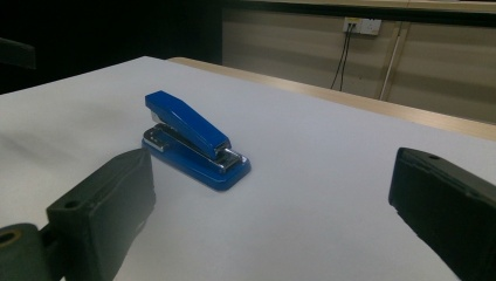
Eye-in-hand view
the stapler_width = 0.059 meters
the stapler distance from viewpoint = 0.267 meters
